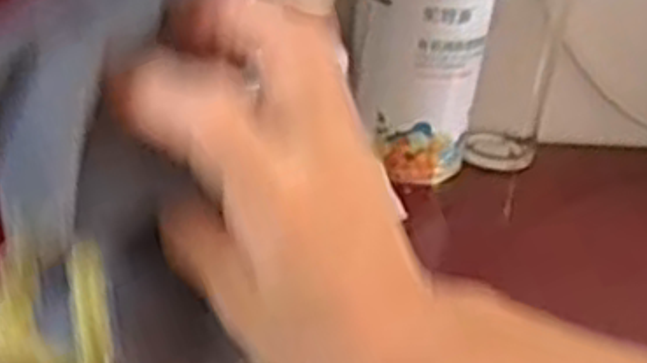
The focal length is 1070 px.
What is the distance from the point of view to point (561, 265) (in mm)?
1102

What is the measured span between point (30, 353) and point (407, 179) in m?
0.536

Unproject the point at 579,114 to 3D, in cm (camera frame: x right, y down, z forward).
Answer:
(24.9, -6.4, 106.8)

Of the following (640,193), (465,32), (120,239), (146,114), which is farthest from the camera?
(640,193)

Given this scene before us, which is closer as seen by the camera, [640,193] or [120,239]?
[120,239]

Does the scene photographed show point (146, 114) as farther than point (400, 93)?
No

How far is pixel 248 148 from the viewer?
34.7cm

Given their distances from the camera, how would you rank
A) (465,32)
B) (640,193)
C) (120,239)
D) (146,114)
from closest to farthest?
(146,114) → (120,239) → (465,32) → (640,193)

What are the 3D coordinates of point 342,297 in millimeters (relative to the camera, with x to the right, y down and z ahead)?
(7, 39, 363)

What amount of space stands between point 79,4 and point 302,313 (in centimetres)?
12.4

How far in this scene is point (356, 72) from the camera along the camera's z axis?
87.8 centimetres

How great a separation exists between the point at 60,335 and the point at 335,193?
4.69 inches

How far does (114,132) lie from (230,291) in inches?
2.67

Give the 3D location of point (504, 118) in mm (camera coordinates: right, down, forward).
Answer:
(162, -56, 979)

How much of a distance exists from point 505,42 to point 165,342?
2.064 feet

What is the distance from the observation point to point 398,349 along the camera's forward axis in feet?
1.204

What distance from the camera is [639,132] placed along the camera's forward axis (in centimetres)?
105.2

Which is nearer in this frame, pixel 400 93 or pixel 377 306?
pixel 377 306

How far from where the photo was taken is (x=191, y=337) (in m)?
0.403

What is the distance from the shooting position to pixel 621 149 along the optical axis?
3.599ft

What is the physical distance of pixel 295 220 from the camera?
355 mm

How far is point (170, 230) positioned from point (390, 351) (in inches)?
3.43

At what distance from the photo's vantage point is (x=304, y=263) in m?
0.358
